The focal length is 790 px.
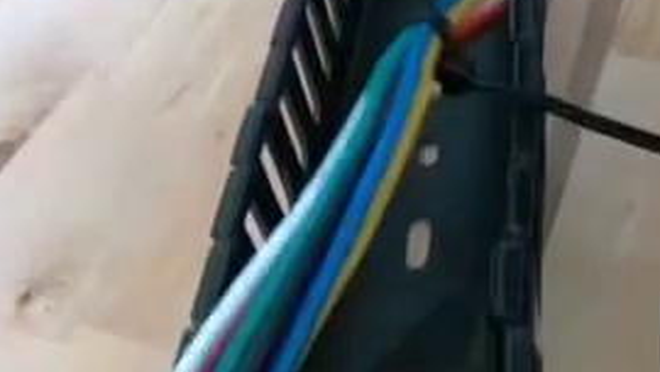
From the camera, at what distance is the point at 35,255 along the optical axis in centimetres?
19.3

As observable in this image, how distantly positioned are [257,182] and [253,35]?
0.079m

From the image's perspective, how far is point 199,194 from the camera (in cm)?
19.5

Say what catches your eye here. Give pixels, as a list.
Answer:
- cables (363, 187)

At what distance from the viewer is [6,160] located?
0.214 meters

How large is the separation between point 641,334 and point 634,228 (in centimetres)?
2.6

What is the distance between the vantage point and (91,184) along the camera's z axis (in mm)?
204

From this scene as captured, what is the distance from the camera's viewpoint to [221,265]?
14.8 cm

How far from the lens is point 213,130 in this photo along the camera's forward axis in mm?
207

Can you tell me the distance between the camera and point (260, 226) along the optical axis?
159 mm

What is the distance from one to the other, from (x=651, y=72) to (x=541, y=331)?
82 mm

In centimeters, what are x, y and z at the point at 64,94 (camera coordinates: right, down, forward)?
(-6.7, -2.4, 22.7)

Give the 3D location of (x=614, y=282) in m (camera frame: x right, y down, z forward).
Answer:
(0.059, 0.020, 0.157)

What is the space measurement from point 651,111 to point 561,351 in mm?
69

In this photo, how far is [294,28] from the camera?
181 millimetres
